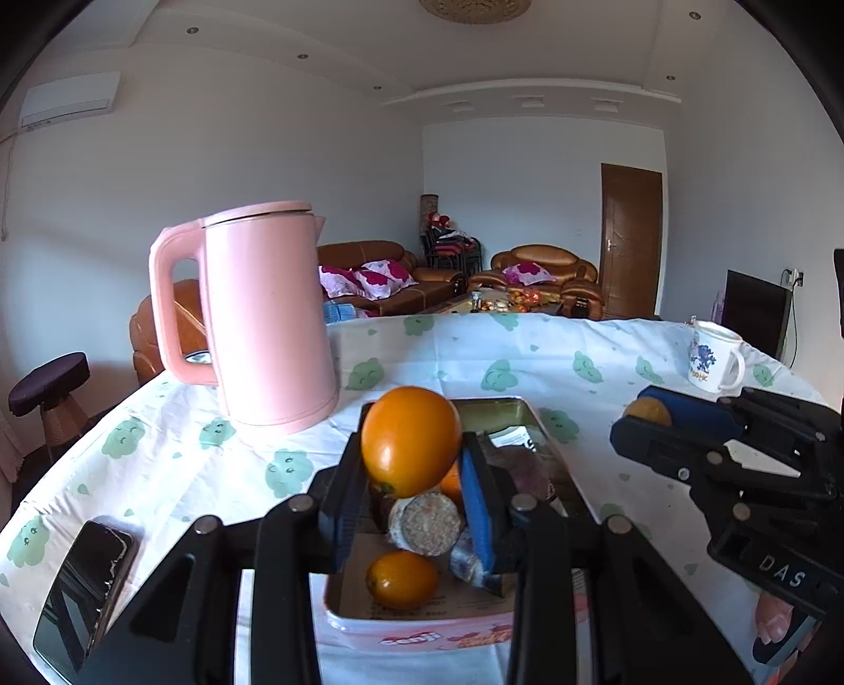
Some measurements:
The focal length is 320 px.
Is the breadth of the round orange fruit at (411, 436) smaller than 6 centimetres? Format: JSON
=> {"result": true}
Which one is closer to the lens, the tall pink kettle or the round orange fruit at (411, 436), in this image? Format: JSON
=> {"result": "round orange fruit"}
